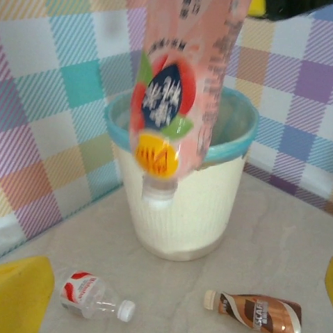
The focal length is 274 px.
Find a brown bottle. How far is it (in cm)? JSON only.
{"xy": [257, 310], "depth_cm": 44.9}
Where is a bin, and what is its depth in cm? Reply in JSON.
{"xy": [185, 209], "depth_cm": 45.0}
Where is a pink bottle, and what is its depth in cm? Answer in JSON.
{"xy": [178, 91], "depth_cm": 18.7}
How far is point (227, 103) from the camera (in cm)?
55.3
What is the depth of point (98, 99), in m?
0.622
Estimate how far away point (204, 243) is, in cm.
54.4
